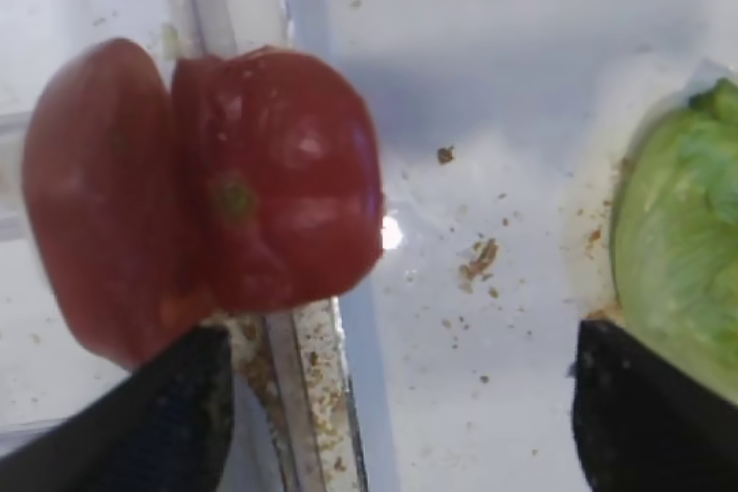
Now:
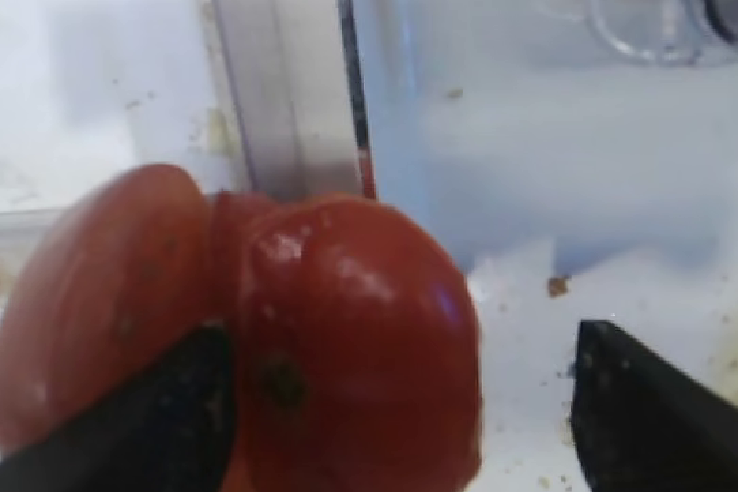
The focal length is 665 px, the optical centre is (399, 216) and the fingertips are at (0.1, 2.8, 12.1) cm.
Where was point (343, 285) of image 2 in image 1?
[278, 110]
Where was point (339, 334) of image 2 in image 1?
[276, 149]
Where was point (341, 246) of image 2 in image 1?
[274, 81]
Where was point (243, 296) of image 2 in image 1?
[202, 127]
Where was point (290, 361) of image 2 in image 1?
[239, 177]
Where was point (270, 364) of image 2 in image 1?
[224, 183]
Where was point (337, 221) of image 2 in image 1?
[270, 64]
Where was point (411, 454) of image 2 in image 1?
[331, 238]
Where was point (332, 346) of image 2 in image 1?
[271, 159]
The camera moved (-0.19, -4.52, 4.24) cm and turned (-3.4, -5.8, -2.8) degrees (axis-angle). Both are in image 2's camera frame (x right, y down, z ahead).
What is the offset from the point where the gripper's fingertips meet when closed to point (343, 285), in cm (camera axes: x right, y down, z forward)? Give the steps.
Same point in image 1: (278, 110)
Lens distortion: small
Without the rotation = (278, 110) rotated by (3.4, 5.8, 2.8) degrees = (352, 67)
Parallax in y = 67 - 285 = -218 px
Pixels from centre = 67 - 216 = -149 px
Depth = (focal length · move down - pixels from centre · move ahead) / parallax = (665 · (-4.52) - (-149) · 4.24) / (-218) = (-3005.8 - (-631.76)) / (-218) = -2374.04 / (-218) = 10.9 cm
Right of the camera = (x - centre x) · depth / focal length = (343 - 399) · 10.9 / 665 = -0.9 cm
Down from the camera = (y - centre y) · depth / focal length = (285 - 216) · 10.9 / 665 = 1.1 cm
Offset = (right, down, depth) - fingertips = (-0.9, 1.1, 10.9) - (0.1, 2.8, 12.1) = (-1.0, -1.7, -1.2) cm
Would closing now pinch that exact spot? no
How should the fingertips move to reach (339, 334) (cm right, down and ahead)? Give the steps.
Same point in image 1: (276, 149)
Lens distortion: small
Without the rotation = (276, 149) rotated by (3.4, 5.8, 2.8) degrees = (348, 106)
Parallax in y = 106 - 334 = -228 px
Pixels from centre = 106 - 216 = -110 px
Depth = (focal length · move down - pixels from centre · move ahead) / parallax = (665 · (-4.52) - (-110) · 4.24) / (-228) = (-3005.8 - (-466.4)) / (-228) = -2539.4 / (-228) = 11.1 cm
Right of the camera = (x - centre x) · depth / focal length = (339 - 399) · 11.1 / 665 = -1.0 cm
Down from the camera = (y - centre y) · depth / focal length = (334 - 216) · 11.1 / 665 = 2.0 cm
Offset = (right, down, depth) - fingertips = (-1.0, 2.0, 11.1) - (0.1, 2.8, 12.1) = (-1.1, -0.8, -1.0) cm
Would closing now pinch that exact spot? maybe
